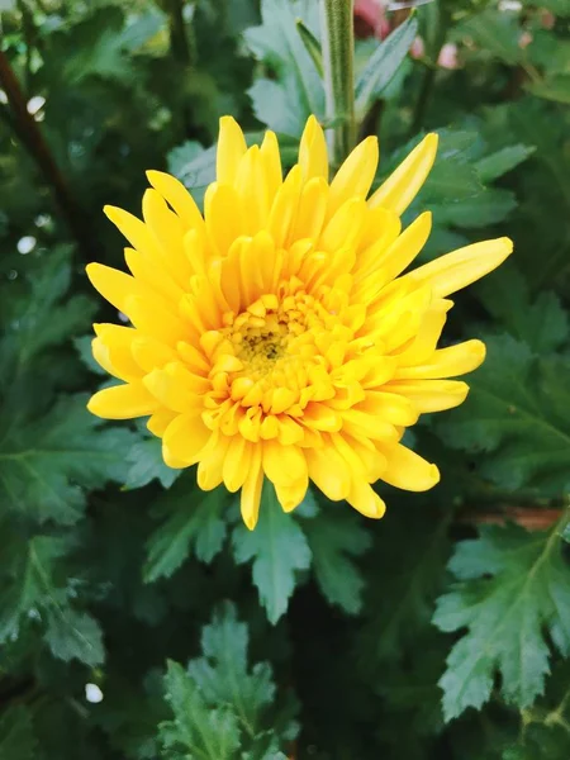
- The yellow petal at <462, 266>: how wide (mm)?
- 7 mm
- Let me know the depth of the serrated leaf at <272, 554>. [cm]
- 27.2 cm
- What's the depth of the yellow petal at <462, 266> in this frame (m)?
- 0.238 m
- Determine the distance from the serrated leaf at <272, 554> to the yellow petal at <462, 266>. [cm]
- 8.0 cm
